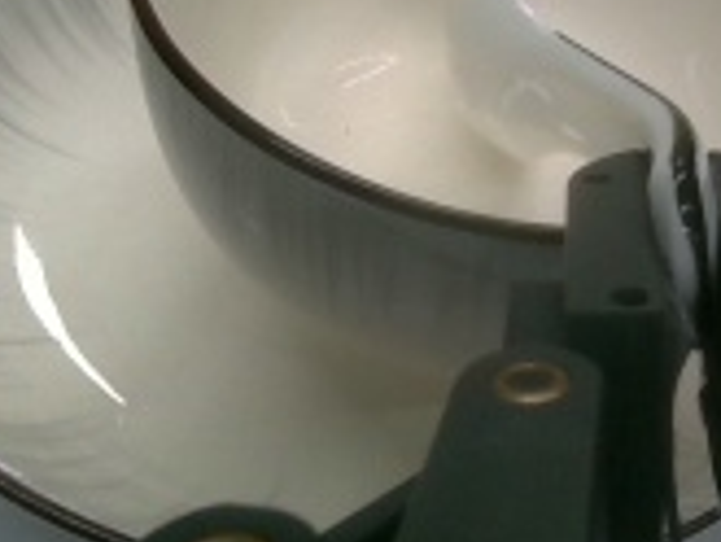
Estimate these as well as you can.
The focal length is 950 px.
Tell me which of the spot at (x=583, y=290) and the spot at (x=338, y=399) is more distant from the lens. Given the spot at (x=583, y=290) and the spot at (x=338, y=399), the farther one from the lens is the spot at (x=338, y=399).
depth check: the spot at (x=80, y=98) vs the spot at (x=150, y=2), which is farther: Between the spot at (x=80, y=98) and the spot at (x=150, y=2), the one lying at greater depth is the spot at (x=80, y=98).
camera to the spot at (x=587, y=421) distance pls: The estimated depth of the spot at (x=587, y=421) from the camera is 6.6 cm.
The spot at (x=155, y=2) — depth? From where the picture was taken, the spot at (x=155, y=2) is about 13.5 cm away.
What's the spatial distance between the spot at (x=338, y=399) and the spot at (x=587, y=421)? Measured point to point, the spot at (x=338, y=399) and the spot at (x=587, y=421) are 10.5 cm apart.
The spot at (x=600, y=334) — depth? By my estimate, the spot at (x=600, y=334) is 7.7 cm from the camera.
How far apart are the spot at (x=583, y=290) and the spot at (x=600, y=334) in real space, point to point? The direct distance between the spot at (x=583, y=290) and the spot at (x=600, y=334) works out to 0.5 cm.
